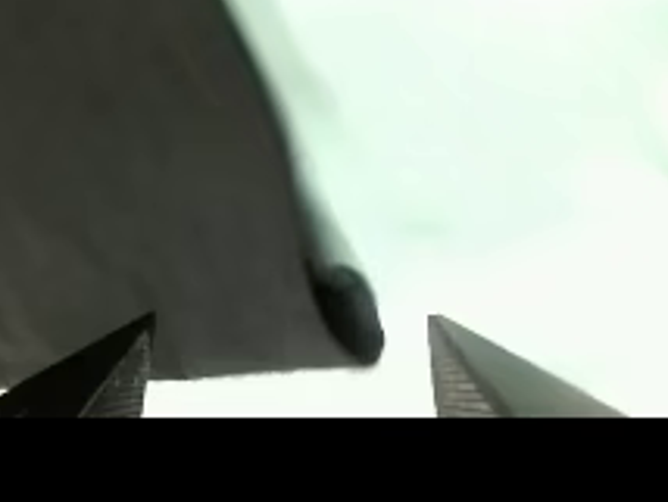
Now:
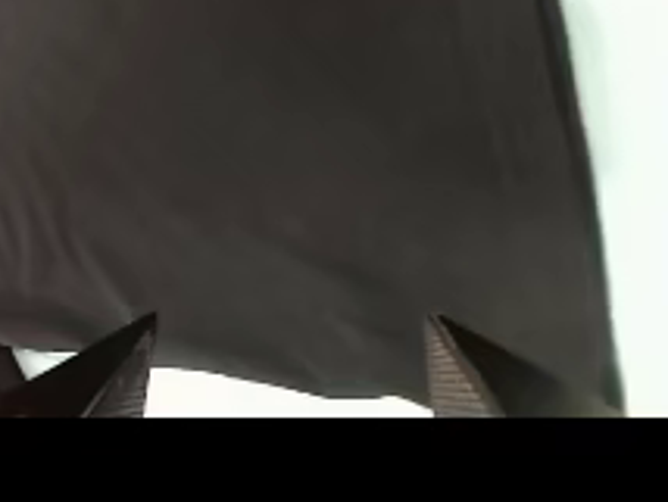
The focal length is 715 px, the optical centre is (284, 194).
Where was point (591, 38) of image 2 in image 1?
[352, 107]
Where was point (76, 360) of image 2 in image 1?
on the gripper
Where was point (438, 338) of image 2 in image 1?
on the gripper
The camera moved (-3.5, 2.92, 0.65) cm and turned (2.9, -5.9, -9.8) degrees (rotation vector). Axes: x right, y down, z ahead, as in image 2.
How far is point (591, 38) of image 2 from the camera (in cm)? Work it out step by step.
Match in image 1: (352, 107)
Lens distortion: small
Corrected for the turn = (352, 107) rotated by (-2.9, 5.9, 9.8) degrees = (437, 162)
Disparity in x = 437 - 591 = -154 px
Pixels from centre = 437 - 284 = 153 px
Depth = (focal length * move right - pixels from centre * move ahead) / disparity = (715 * (-3.5) - 153 * 0.65) / (-154) = (-2502.5 - 99.45) / (-154) = -2601.95 / (-154) = 16.9 cm
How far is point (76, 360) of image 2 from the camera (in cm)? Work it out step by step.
Match in image 1: it moves with the camera, so can't triangulate
Depth: about 15.9 cm
